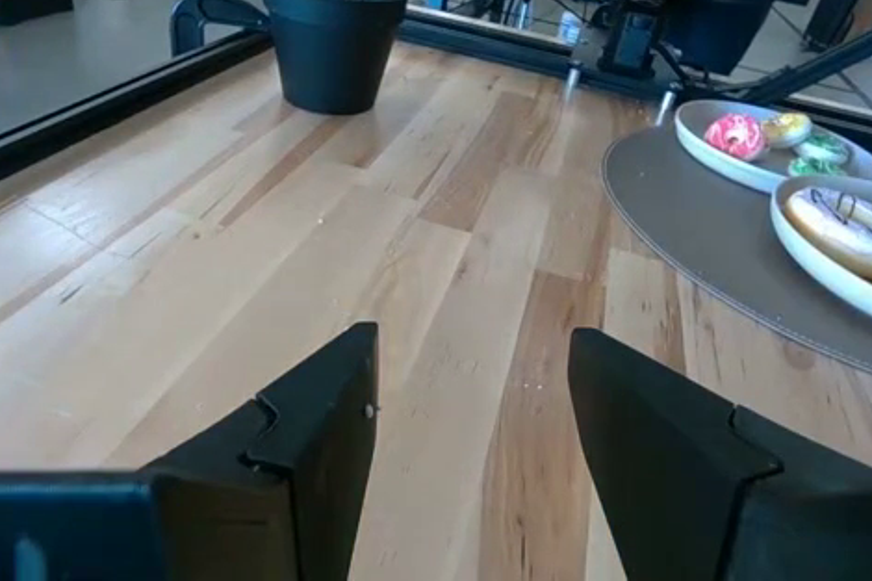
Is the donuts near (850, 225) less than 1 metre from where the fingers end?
yep
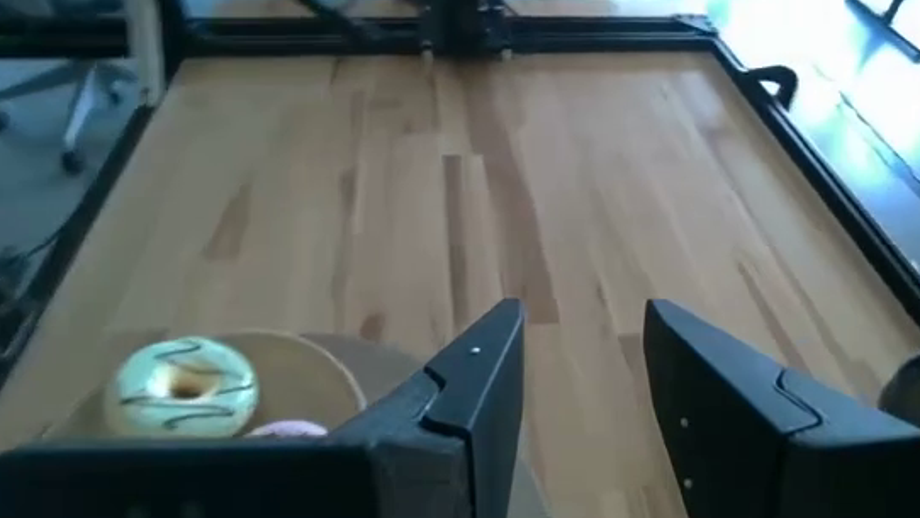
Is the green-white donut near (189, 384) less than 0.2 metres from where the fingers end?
nope
